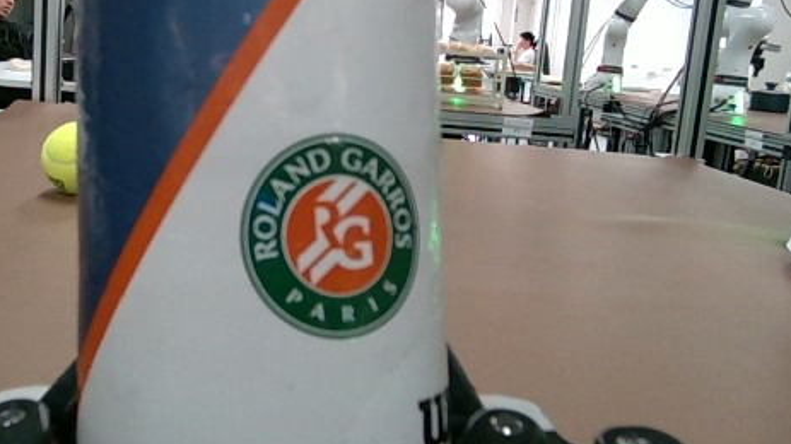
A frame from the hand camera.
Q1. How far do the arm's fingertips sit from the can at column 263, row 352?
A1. 7.3 cm.

